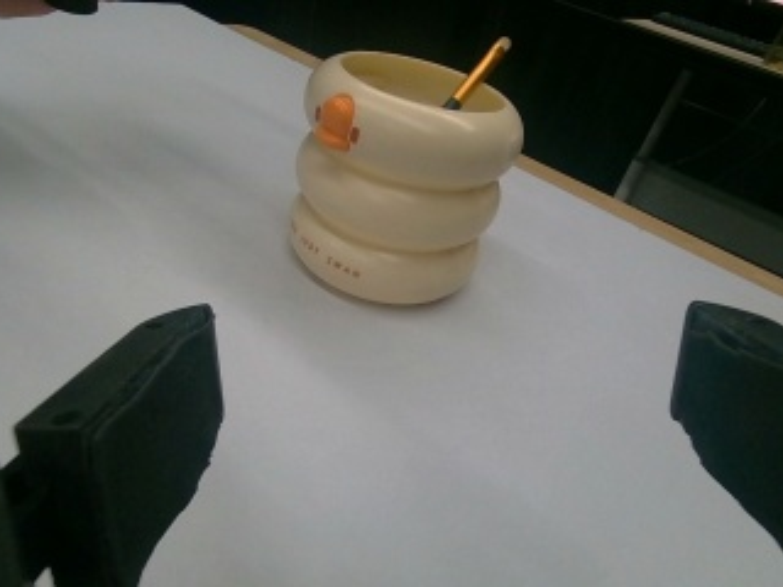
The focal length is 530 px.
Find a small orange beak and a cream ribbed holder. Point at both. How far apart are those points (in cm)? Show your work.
Small orange beak: pixel (333, 116), depth ≈ 21.3 cm
Cream ribbed holder: pixel (402, 160), depth ≈ 21.5 cm
Difference in the image plane ≈ 3.2 cm
Depth difference = 21.5 − 21.3 = 0.2 cm
Total distance = √(difference in the image plane² + depth difference²) = √(3.2² + 0.2²) = 3.2 cm
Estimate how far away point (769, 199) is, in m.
1.512
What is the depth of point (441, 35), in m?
1.619
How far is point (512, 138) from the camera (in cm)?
23.2
